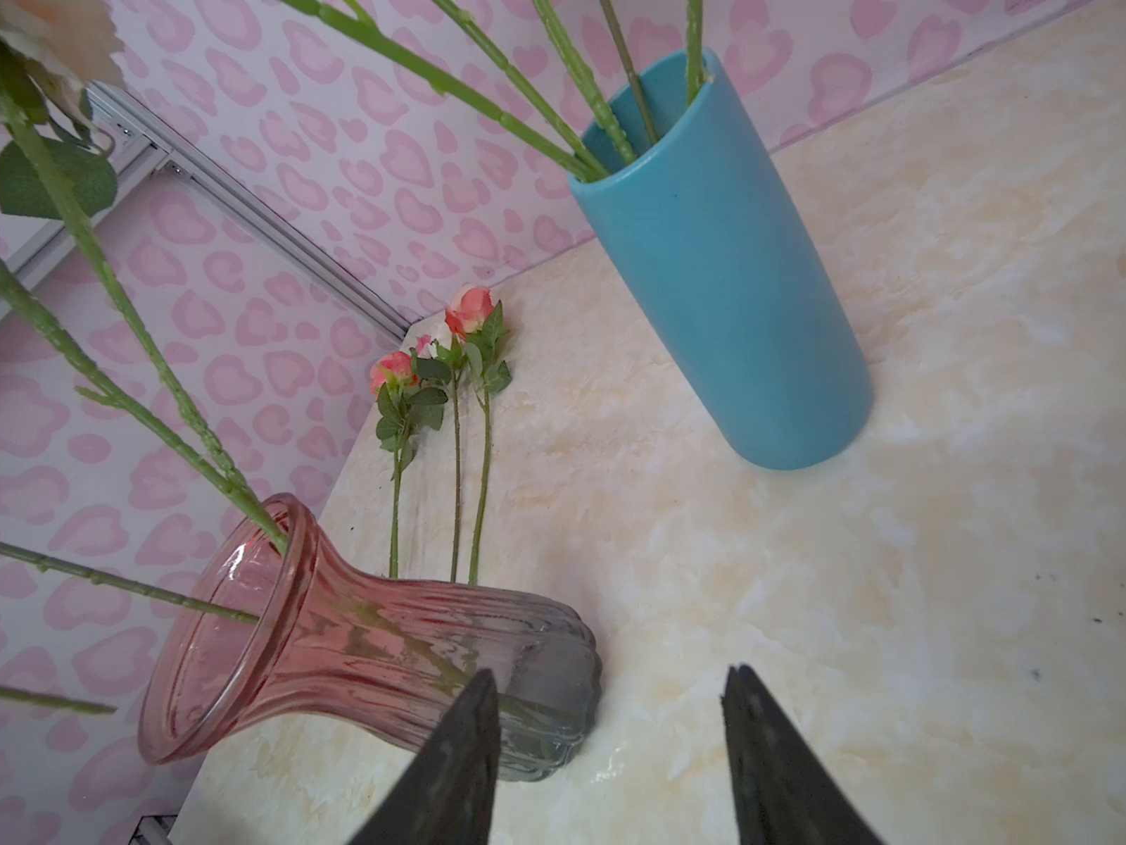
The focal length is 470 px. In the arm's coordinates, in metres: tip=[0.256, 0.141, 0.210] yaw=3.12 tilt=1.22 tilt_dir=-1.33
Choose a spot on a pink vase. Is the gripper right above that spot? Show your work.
Pink vase: pixel (366, 649)
Spot straight below the gripper: (848, 764)
Offset right in the picture ≈ -0.159 m
Offset up in the picture ≈ 0.040 m
Picture right, in the arm's axes = (cos(yaw), sin(yaw)) = (cos(3.12), sin(3.12)) = (-1.000, 0.022)
Picture up, in the arm's axes = (-sin(yaw), cos(yaw)) = (-0.022, -1.000)
Move = offset right · picture right + offset up · picture up = -0.159 · (-1.000, 0.022) + 0.040 · (-0.022, -1.000) = (0.158, -0.043) m
Goal = tip + move = (0.256, 0.141) + (0.158, -0.043) = (0.414, 0.098) m
Length of the move = √(0.158² + (-0.043)²) = 0.164 m
Lined up (within 0.02 m)? 0.164 ≥ 0.02, so no
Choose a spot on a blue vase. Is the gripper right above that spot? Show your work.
Blue vase: pixel (694, 218)
Spot straight below the gripper: (848, 764)
Offset right in the picture ≈ 0.034 m, after correcting for the viewing angle (in raw pixels, the point is left of the landing spot)
Offset up in the picture ≈ 0.152 m
Picture right, in the arm's axes = (cos(yaw), sin(yaw)) = (cos(3.12), sin(3.12)) = (-1.000, 0.022)
Picture up, in the arm's axes = (-sin(yaw), cos(yaw)) = (-0.022, -1.000)
Move = offset right · picture right + offset up · picture up = 0.034 · (-1.000, 0.022) + 0.152 · (-0.022, -1.000) = (-0.037, -0.151) m
Goal = tip + move = (0.256, 0.141) + (-0.037, -0.151) = (0.219, -0.010) m
Length of the move = √((-0.037)² + (-0.151)²) = 0.155 m
Lined up (within 0.02 m)? 0.155 ≥ 0.02, so no
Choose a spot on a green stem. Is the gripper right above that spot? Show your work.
Green stem: pixel (577, 65)
Spot straight below the gripper: (848, 764)
Offset right in the picture ≈ 0.012 m, after correcting for the viewing angle (in raw pixels, the point is left of the landing spot)
Offset up in the picture ≈ 0.217 m
Picture right, in the arm's axes = (cos(yaw), sin(yaw)) = (cos(3.12), sin(3.12)) = (-1.000, 0.022)
Picture up, in the arm's axes = (-sin(yaw), cos(yaw)) = (-0.022, -1.000)
Move = offset right · picture right + offset up · picture up = 0.012 · (-1.000, 0.022) + 0.217 · (-0.022, -1.000) = (-0.017, -0.217) m
Goal = tip + move = (0.256, 0.141) + (-0.017, -0.217) = (0.239, -0.076) m
Length of the move = √((-0.017)² + (-0.217)²) = 0.218 m
Lined up (within 0.02 m)? 0.218 ≥ 0.02, so no
